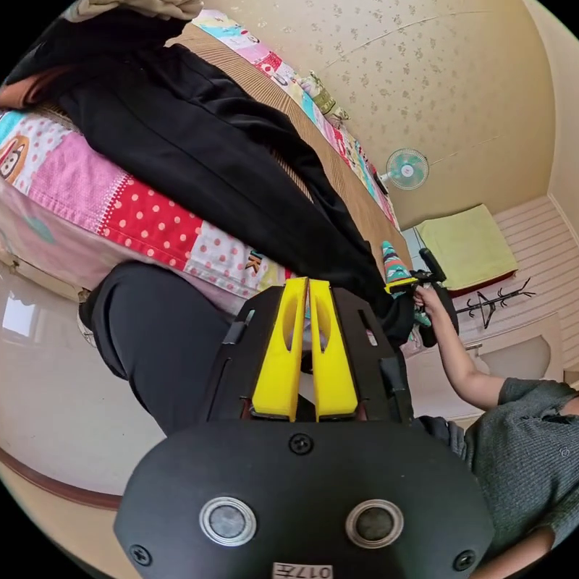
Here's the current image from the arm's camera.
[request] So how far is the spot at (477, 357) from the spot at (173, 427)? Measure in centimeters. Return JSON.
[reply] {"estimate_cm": 281.0}
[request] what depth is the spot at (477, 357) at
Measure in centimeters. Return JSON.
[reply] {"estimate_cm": 165.4}
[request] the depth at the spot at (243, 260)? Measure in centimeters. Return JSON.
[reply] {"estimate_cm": 30.0}
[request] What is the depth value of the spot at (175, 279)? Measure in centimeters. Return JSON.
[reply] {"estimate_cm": 23.8}
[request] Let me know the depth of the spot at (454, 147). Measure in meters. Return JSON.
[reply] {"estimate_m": 1.339}
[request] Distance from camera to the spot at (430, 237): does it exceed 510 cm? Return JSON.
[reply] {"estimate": false}
